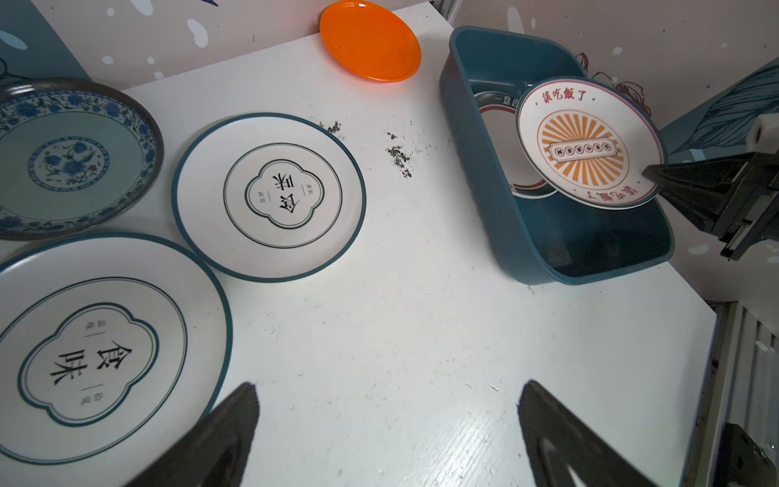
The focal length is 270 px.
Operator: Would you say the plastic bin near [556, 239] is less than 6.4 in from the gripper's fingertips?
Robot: No.
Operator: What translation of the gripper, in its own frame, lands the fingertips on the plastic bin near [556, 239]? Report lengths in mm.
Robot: Right by 242 mm / down by 87 mm / forward by 280 mm.
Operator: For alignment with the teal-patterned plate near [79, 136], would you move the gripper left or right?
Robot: Left.
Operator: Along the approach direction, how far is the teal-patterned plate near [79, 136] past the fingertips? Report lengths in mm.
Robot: 209 mm.
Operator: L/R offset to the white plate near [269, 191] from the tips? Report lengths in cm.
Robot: Left by 12.4 cm.
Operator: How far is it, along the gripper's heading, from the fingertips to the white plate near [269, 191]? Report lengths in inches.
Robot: 8.8 in.
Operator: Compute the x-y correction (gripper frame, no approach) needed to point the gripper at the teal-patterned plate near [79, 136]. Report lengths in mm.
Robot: Left by 284 mm / up by 53 mm.
